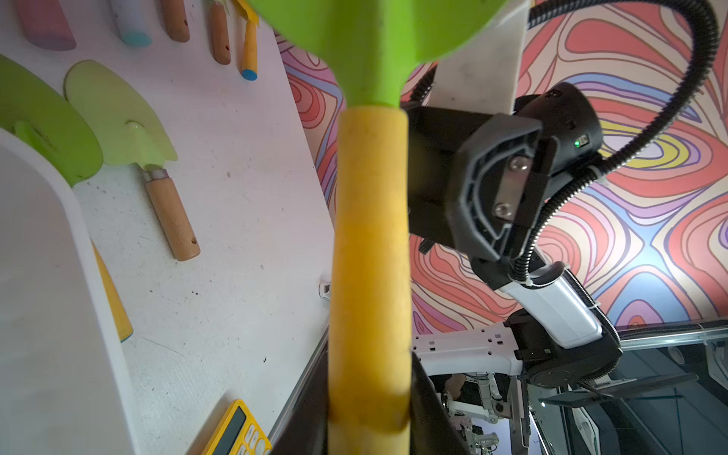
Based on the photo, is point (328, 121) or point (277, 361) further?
point (328, 121)

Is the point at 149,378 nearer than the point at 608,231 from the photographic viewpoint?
Yes

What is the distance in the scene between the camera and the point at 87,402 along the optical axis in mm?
145

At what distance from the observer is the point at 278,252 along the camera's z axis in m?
0.423

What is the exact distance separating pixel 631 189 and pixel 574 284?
47.5cm

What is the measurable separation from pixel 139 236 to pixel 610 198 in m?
0.838

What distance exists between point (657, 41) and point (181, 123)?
33.35 inches

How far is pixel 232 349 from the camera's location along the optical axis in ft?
0.982

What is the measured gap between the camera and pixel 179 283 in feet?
0.851

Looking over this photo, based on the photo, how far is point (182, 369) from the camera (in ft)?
0.801

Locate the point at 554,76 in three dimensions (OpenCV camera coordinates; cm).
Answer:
(40.6, -29.6, 54.5)

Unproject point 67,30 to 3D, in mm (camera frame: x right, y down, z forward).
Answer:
(-235, -143, 200)

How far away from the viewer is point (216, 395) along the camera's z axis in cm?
26.9

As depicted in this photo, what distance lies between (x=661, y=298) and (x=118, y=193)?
1.016 metres

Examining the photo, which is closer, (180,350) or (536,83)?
(180,350)

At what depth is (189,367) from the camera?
0.821ft

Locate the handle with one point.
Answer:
(370, 256)

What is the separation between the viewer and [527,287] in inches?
10.78
